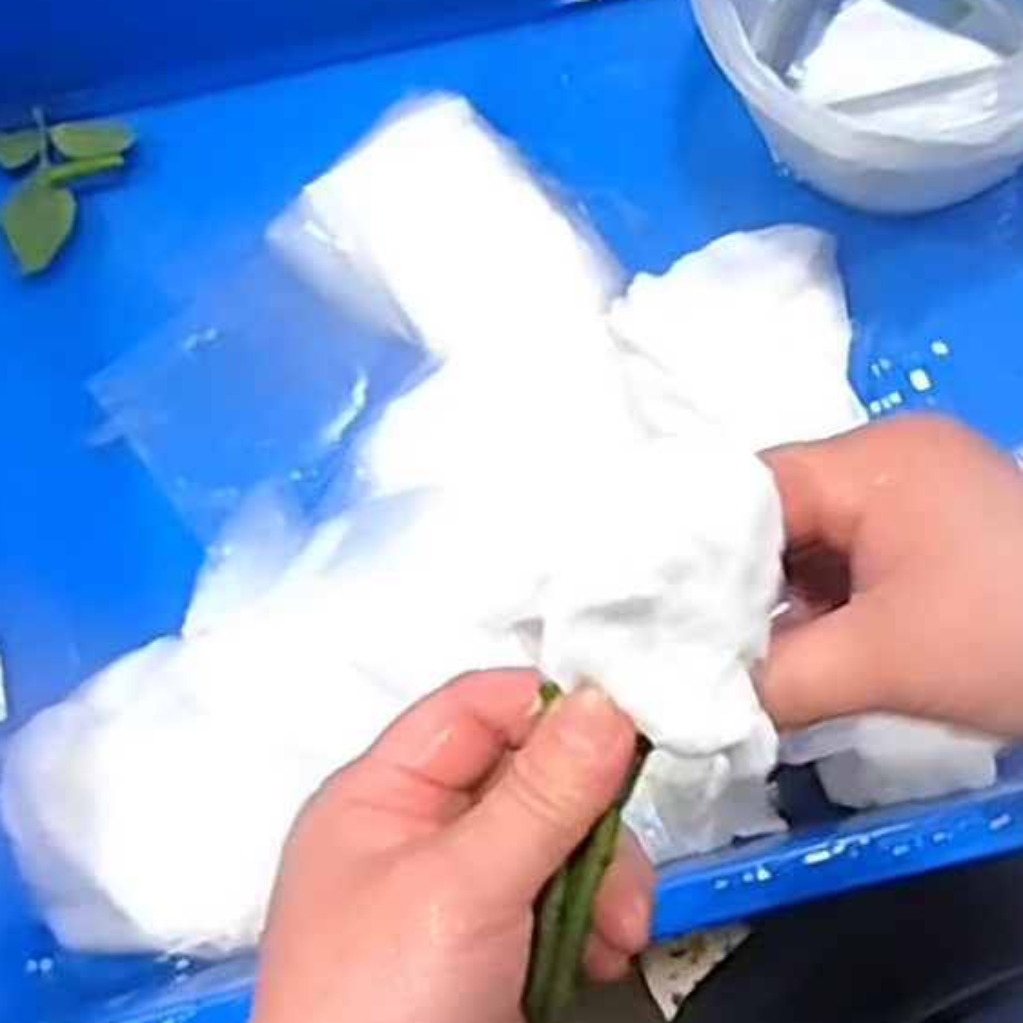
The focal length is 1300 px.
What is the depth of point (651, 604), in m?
0.263
